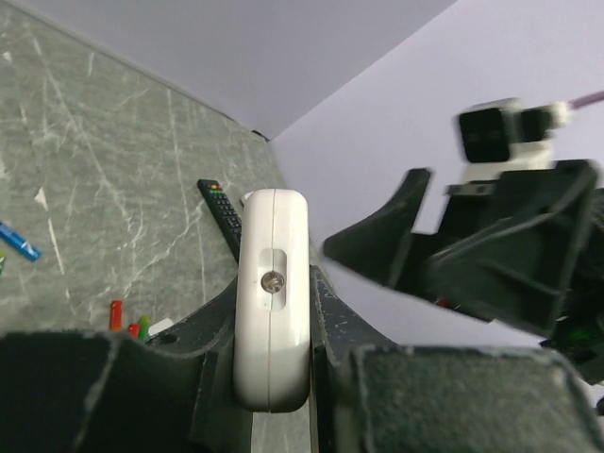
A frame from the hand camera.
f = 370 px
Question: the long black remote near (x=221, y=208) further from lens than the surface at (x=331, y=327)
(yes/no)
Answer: Yes

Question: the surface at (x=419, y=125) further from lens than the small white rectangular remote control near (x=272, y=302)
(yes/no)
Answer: Yes

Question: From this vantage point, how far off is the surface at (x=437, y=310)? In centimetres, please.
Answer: It's 78.7 cm away.

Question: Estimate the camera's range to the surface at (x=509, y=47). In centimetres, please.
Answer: Roughly 76.0 cm.

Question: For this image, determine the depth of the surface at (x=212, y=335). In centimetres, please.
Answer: Roughly 7.9 cm.

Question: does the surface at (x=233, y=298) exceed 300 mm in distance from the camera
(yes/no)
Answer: No

